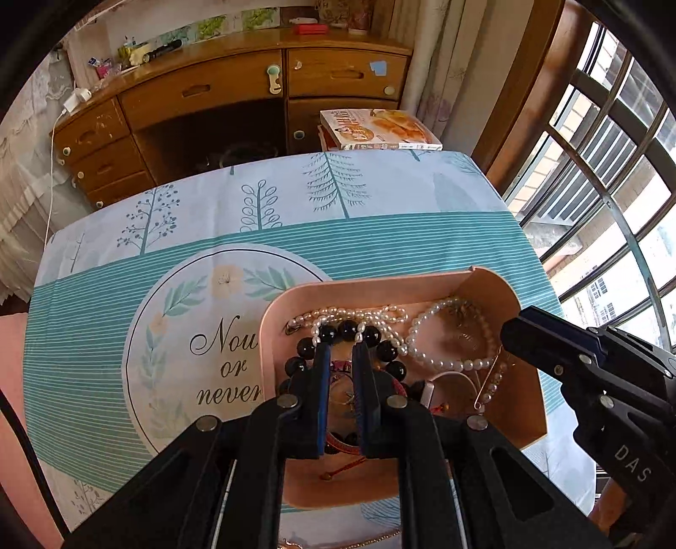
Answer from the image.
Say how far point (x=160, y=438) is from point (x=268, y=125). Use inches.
36.5 inches
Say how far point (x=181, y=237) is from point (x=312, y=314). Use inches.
6.1 inches
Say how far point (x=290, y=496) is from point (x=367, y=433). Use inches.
3.4 inches
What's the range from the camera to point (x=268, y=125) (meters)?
0.762 meters
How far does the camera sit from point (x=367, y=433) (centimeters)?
6.8 centimeters
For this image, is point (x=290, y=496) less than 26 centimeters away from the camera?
Yes
